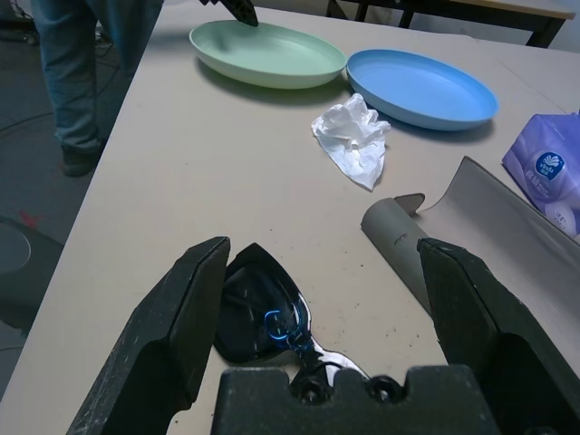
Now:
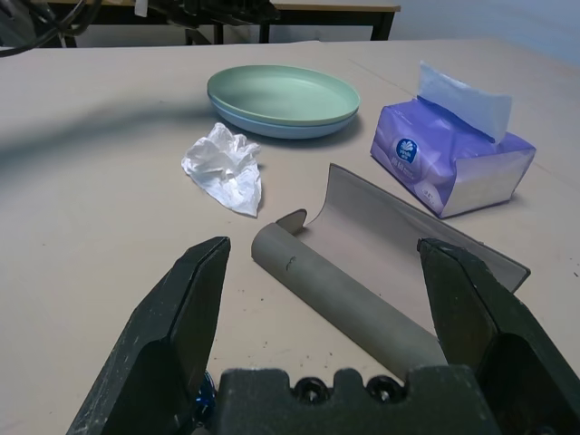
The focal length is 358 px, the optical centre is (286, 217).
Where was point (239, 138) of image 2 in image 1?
[372, 113]
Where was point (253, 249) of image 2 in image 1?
[364, 218]
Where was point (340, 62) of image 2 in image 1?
[487, 63]
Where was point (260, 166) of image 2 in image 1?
[386, 145]
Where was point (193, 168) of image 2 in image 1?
[323, 130]
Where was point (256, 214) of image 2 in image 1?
[371, 188]
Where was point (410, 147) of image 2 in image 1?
[555, 162]
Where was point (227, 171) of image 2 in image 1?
[353, 142]
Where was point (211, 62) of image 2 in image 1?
[354, 39]
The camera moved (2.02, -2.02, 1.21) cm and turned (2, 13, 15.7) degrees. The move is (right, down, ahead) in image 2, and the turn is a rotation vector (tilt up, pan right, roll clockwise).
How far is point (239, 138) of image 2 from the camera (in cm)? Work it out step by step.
Same point in image 1: (372, 113)
Lens distortion: small
Corrected for the turn = (372, 113) rotated by (-2, -13, -15.7) degrees = (261, 120)
Disparity in x = 261 - 239 = 22 px
Pixels from centre = 261 - 286 = -25 px
Depth = (focal length × move right - pixels from centre × move ahead) / disparity = (358 × 2.02 - (-25) × 1.21) / 22 = (723.16 - (-30.25)) / 22 = 753.41 / 22 = 34.2 cm
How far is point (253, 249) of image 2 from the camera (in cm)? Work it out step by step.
Same point in image 1: (364, 218)
Lens distortion: small
Corrected for the turn = (364, 218) rotated by (-2, -13, -15.7) degrees = (282, 221)
Disparity in x = 282 - 253 = 29 px
Pixels from centre = 282 - 286 = -4 px
Depth = (focal length × move right - pixels from centre × move ahead) / disparity = (358 × 2.02 - (-4) × 1.21) / 29 = (723.16 - (-4.84)) / 29 = 728 / 29 = 25.1 cm
